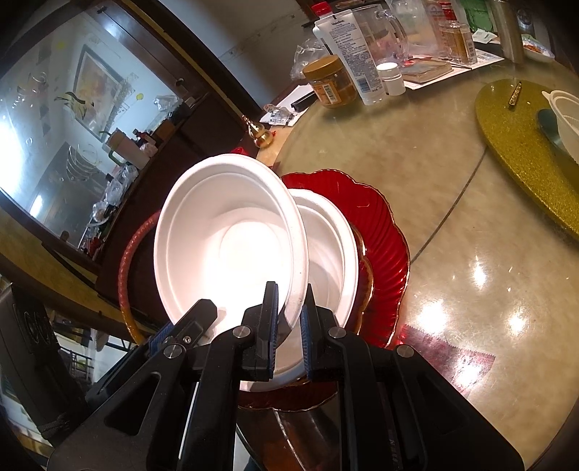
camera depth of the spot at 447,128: 218 mm.
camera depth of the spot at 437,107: 242 mm.
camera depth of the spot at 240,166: 121 mm.
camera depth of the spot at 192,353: 70 mm.
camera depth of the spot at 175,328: 118 mm.
